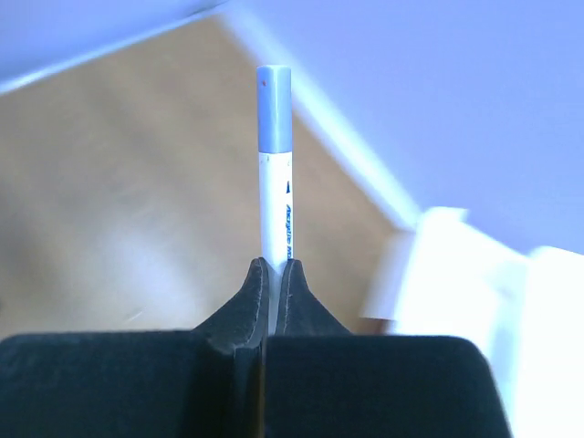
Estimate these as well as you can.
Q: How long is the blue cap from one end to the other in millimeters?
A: 28 mm.
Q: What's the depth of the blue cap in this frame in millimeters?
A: 119 mm.
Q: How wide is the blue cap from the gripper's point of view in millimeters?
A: 12 mm.
